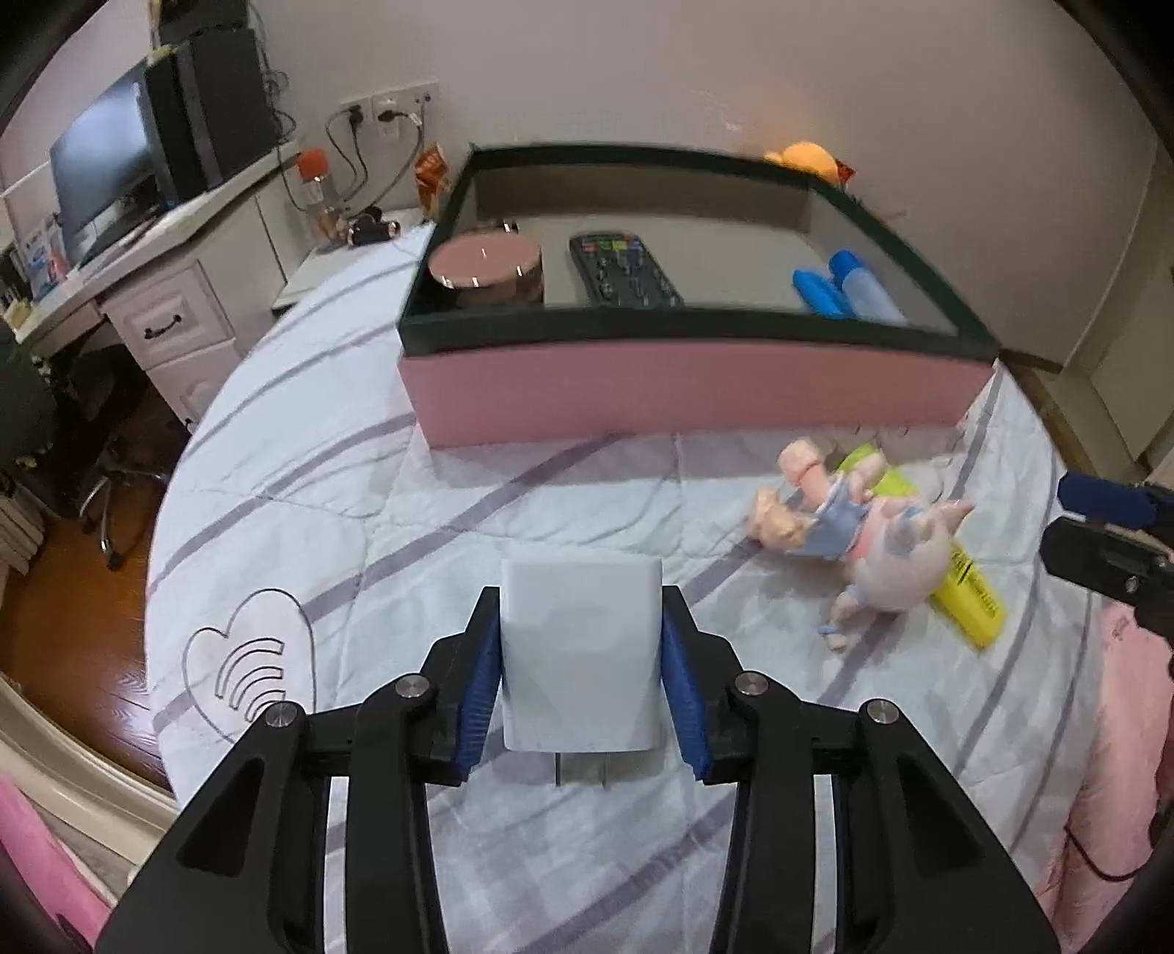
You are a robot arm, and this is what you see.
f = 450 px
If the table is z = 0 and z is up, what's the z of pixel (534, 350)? 0.041 m
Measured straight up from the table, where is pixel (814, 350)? 0.041 m
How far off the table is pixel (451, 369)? 0.035 m
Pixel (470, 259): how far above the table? 0.053 m
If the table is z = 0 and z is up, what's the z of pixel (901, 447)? 0.000 m
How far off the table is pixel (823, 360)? 0.037 m
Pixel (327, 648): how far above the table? 0.000 m
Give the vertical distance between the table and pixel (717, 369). 0.031 m
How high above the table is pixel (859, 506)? 0.029 m
